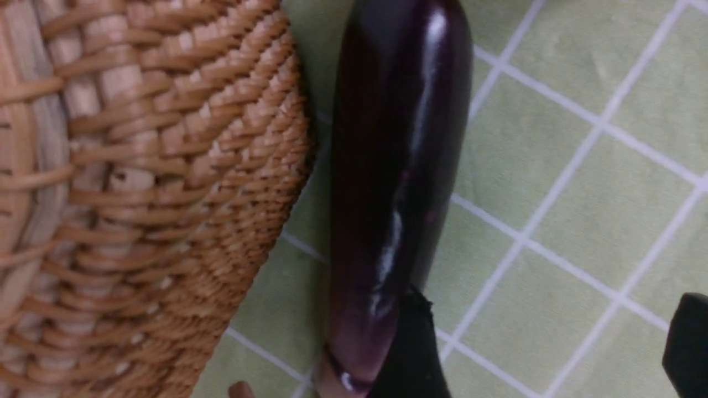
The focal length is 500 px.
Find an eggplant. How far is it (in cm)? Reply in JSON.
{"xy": [404, 73], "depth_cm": 14.0}
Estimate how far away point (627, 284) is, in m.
0.174
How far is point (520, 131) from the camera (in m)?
0.176
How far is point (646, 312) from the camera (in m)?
0.174
